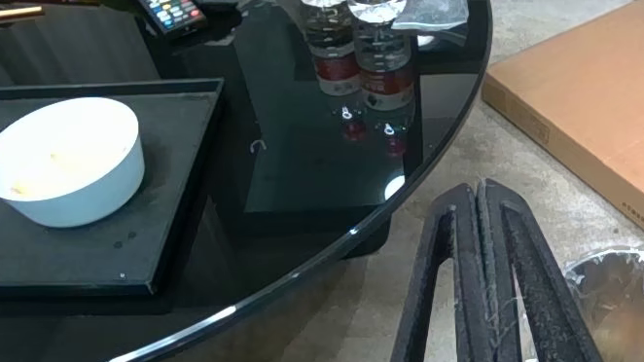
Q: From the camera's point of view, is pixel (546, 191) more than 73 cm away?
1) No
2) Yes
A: 2
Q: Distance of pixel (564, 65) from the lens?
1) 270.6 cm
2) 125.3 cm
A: 2
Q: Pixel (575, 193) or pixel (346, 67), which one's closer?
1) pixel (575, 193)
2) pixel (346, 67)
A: 2
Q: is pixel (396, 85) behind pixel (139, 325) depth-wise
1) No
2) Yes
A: 2
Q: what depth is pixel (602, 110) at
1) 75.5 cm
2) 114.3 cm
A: 2
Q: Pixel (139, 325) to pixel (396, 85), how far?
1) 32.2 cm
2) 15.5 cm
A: 1
